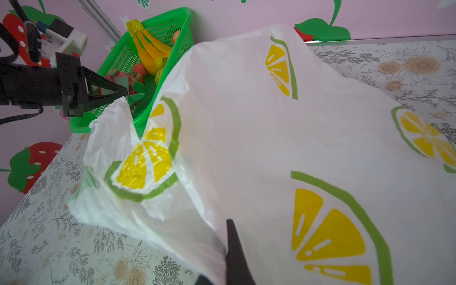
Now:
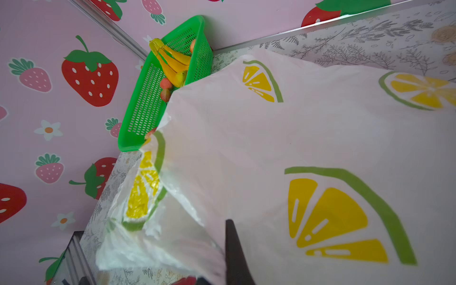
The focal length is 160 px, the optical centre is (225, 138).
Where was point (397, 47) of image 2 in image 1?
[354, 71]
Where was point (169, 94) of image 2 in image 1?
[142, 80]
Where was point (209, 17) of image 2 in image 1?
[197, 12]
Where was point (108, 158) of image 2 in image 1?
[50, 143]
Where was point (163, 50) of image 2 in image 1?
[141, 34]
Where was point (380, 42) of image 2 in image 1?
[342, 65]
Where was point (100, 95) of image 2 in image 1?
hidden
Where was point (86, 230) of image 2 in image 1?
[1, 232]
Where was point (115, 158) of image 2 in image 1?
[60, 144]
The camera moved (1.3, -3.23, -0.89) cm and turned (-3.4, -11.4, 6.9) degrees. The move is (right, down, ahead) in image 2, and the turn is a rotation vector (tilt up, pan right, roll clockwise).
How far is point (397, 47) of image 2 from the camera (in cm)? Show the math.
In image 1: (354, 71)
Lens distortion: small, but non-square pixels can throw off triangulation
Depth ≈ 24.4 cm
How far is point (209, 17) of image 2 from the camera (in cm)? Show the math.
In image 1: (197, 12)
Lens distortion: small, but non-square pixels can throw off triangulation
Depth ≈ 44.7 cm
